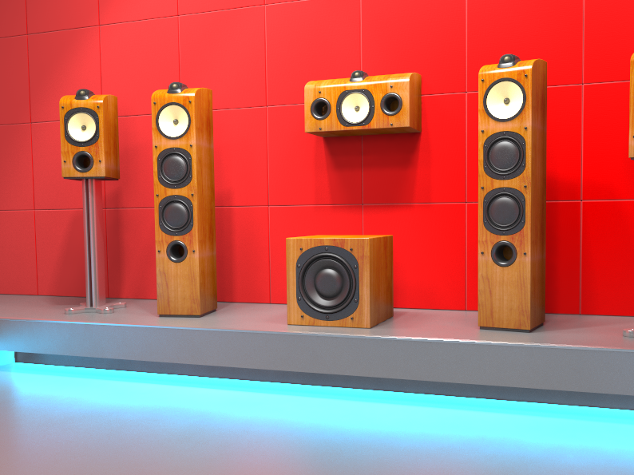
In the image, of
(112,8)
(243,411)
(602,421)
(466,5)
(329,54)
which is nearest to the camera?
(602,421)

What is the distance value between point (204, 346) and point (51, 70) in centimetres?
211

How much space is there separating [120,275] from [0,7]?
1.73 m

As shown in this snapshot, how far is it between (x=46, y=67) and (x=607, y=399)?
3394 millimetres

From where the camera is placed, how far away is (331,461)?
6.57ft

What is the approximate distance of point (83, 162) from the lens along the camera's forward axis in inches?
141

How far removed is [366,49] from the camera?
3.39 m

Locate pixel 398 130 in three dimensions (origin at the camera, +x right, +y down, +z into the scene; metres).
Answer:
(0.37, -0.49, 3.23)

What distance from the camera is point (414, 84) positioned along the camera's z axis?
3169 mm

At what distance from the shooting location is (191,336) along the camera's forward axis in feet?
9.47

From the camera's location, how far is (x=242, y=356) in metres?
2.80

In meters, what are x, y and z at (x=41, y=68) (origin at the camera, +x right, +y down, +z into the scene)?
(-1.56, -0.96, 4.10)

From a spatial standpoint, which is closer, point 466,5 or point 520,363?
point 520,363

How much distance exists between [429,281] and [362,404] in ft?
2.95

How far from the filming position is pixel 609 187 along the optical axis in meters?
3.02

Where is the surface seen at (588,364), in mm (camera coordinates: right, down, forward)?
(907, 423, 2327)

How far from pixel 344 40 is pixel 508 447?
6.94 ft

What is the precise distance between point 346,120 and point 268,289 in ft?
3.21

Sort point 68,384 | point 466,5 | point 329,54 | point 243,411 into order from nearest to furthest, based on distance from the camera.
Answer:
point 243,411
point 68,384
point 466,5
point 329,54

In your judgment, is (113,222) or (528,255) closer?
(528,255)

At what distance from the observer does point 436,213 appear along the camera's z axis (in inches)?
130

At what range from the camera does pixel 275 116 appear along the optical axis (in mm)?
3579

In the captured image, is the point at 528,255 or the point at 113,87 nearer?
the point at 528,255
